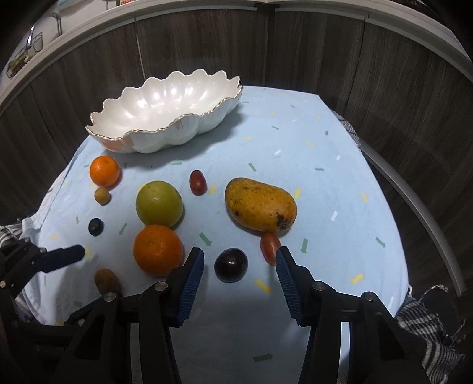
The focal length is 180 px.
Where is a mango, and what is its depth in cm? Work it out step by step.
Location: (262, 207)
Edge pixels: (224, 196), (295, 216)
Size in the image = √((295 - 224)² + (216 - 196)²) = 74 px
True size ≈ 6.8 cm
Depth = focal length · true size / size in the image = 180 · 6.8 / 74 = 16.5 cm
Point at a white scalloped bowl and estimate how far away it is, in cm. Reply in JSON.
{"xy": [158, 115], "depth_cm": 31.7}
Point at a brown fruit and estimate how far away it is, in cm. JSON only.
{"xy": [197, 182], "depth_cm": 19.7}
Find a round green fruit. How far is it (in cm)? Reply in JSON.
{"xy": [160, 204], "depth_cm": 15.1}
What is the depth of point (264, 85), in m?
0.63
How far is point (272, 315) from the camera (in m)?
0.13
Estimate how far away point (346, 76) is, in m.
0.31
